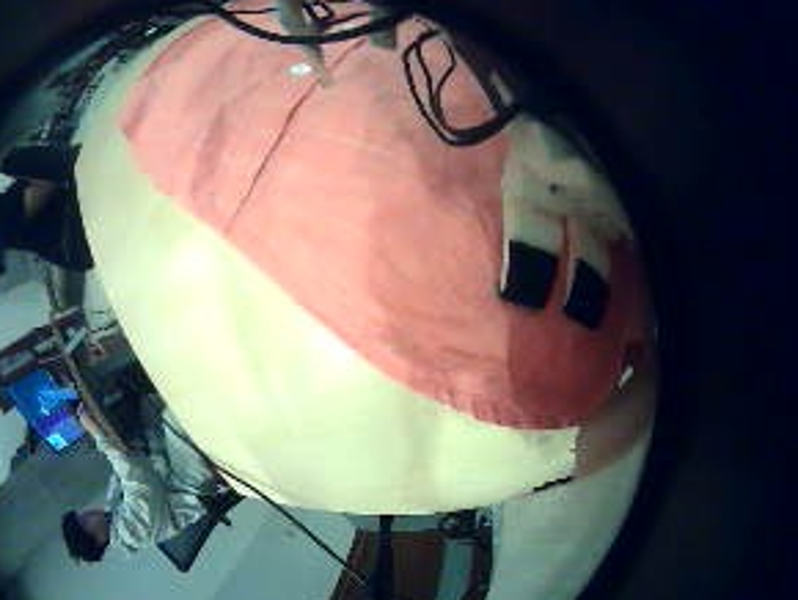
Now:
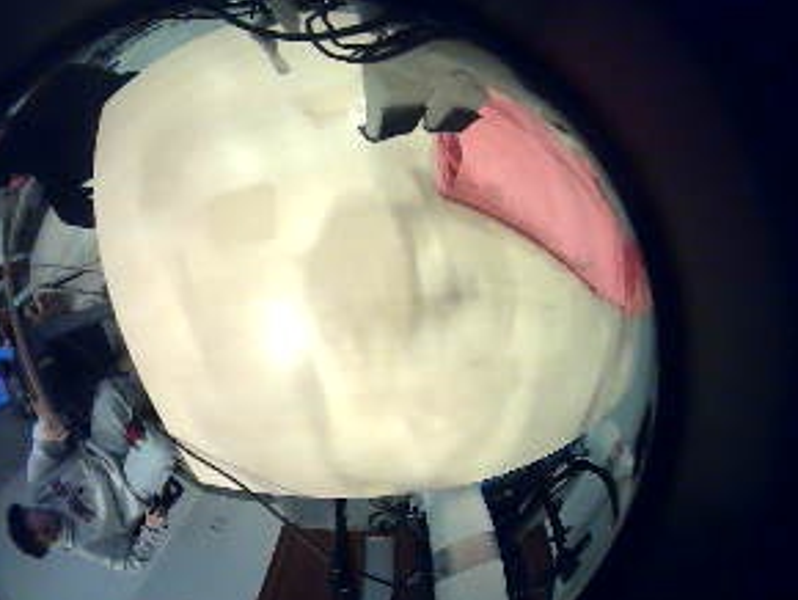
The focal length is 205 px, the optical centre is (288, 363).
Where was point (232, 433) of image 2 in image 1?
[245, 444]
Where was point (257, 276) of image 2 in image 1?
[205, 268]
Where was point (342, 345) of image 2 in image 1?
[316, 319]
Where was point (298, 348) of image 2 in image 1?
[268, 336]
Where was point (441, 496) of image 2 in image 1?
[511, 507]
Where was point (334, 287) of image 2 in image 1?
[279, 246]
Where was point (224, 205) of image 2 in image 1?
[163, 212]
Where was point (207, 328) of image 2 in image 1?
[188, 337]
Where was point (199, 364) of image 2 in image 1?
[194, 375]
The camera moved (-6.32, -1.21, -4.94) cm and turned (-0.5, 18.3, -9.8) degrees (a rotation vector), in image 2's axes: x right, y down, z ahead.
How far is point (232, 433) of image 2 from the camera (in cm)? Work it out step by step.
Same point in image 1: (245, 444)
Lens distortion: small
With the camera's turn undone = (245, 444) rotated by (0.5, -18.3, 9.8) degrees = (154, 438)
Parallax in x = 154 - 232 = -78 px
Pixels from centre = 154 - 288 = -134 px
Depth = (focal length * move right - pixels from centre * move ahead) / parallax = (205 * (-6.32) - (-134) * (-4.94)) / (-78) = (-1295.6 - 661.96) / (-78) = -1957.56 / (-78) = 25.1 cm
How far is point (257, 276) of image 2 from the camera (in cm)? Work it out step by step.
Same point in image 1: (205, 268)
Lens distortion: too large to triangulate
Estimated depth ~ 16.3 cm
